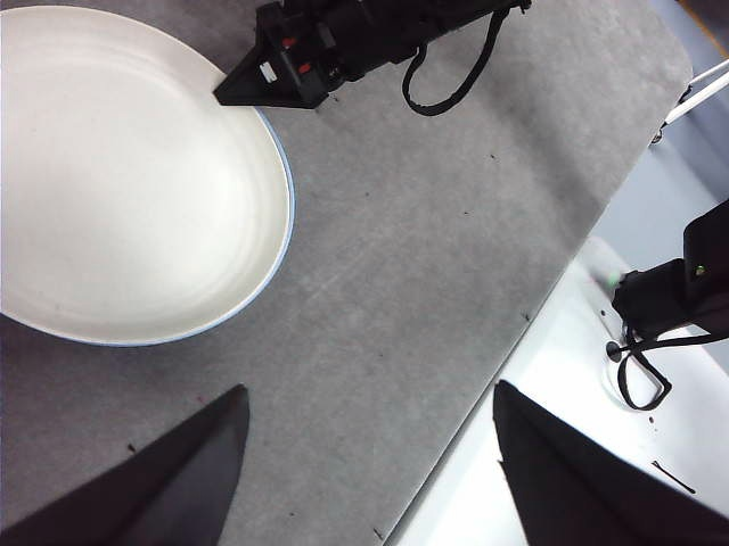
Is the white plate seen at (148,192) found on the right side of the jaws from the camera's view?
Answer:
no
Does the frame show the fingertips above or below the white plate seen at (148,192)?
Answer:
Below.
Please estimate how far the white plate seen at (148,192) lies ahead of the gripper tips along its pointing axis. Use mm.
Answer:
198mm.
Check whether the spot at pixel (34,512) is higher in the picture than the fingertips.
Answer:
No.
